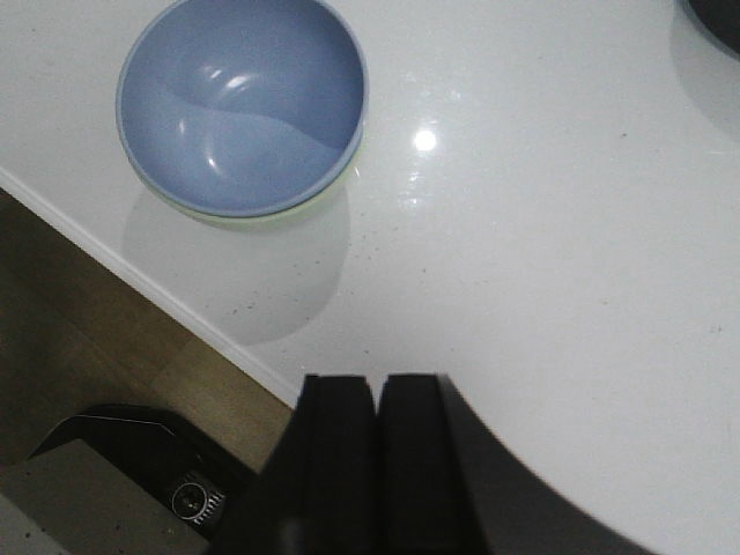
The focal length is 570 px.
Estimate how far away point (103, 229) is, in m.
0.35
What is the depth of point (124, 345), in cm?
110.5
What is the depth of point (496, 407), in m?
0.32
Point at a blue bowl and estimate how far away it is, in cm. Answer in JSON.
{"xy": [242, 102], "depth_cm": 35.6}
